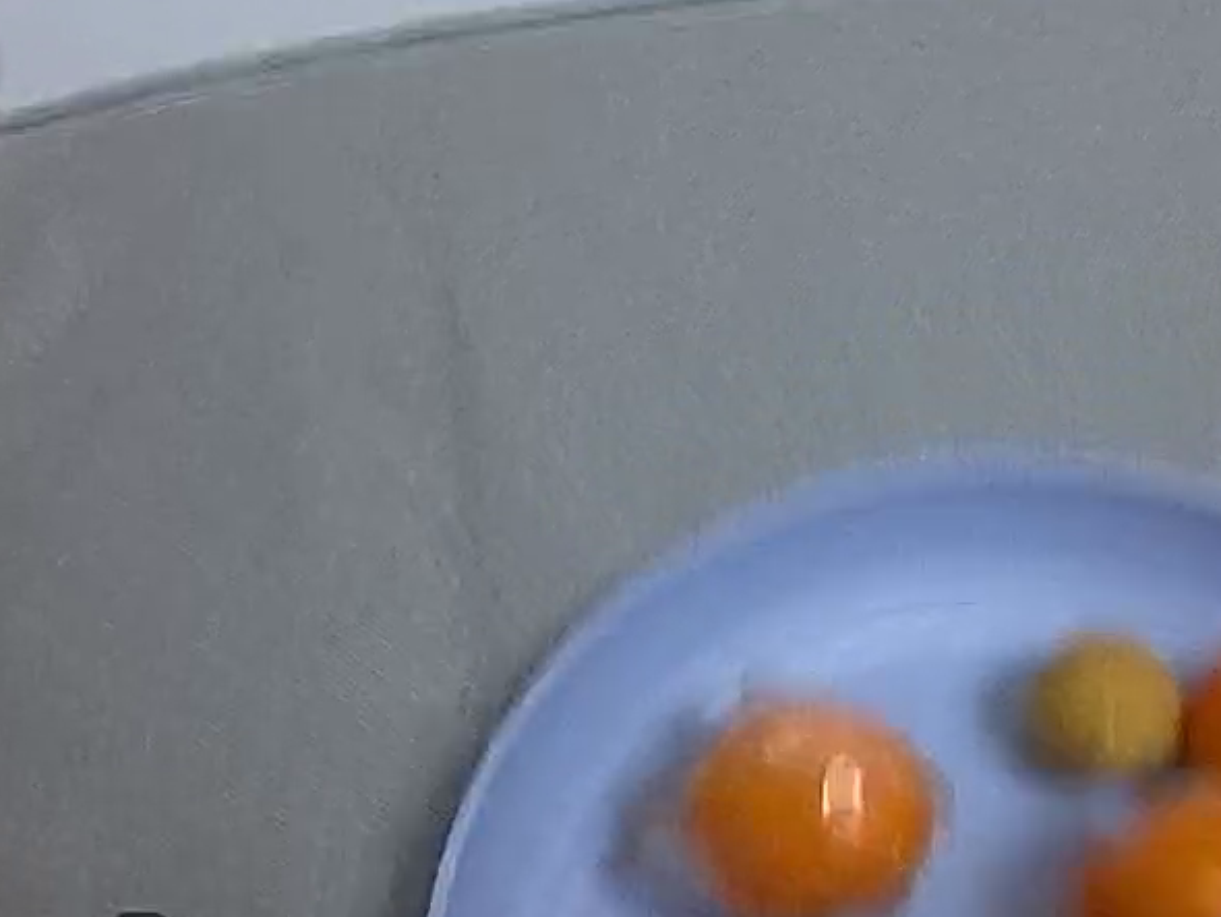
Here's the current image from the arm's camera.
Suppose the image were accidentally flipped top-to-bottom. On which side of centre would the yellow fruit seen at (1104, 706) then be, right or left?
right
Which direction of camera yaw, right or left, would bring the orange fruit seen at (1195, 864) closer to the middle of the image?
right
Scanning this photo from top to bottom, which do you reach first, the orange fruit seen at (1195, 864) or the yellow fruit seen at (1104, 706)?
the yellow fruit
